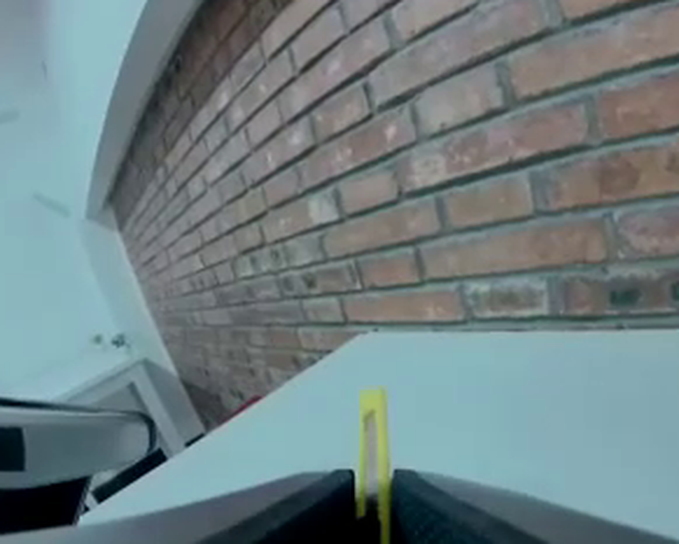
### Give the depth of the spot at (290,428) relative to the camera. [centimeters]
About 35.7 cm.

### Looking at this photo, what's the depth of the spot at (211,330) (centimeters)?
Maybe 113.2 cm.

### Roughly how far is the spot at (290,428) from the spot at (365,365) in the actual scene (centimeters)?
13.7 cm or so.

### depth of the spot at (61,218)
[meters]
1.608 m.

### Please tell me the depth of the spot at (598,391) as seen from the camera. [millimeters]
The depth is 227 mm.

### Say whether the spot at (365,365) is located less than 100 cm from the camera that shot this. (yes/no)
yes

